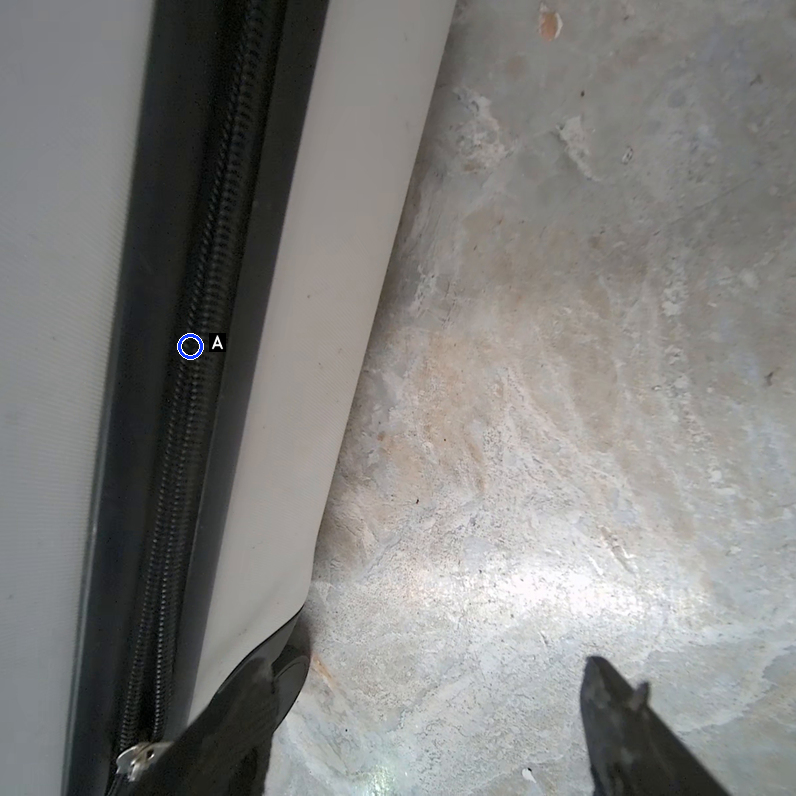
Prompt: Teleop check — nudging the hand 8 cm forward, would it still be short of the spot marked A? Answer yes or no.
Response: No.

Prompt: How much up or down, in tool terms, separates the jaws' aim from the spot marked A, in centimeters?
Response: 5.7 cm up.

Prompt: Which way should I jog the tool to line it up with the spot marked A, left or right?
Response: Left.

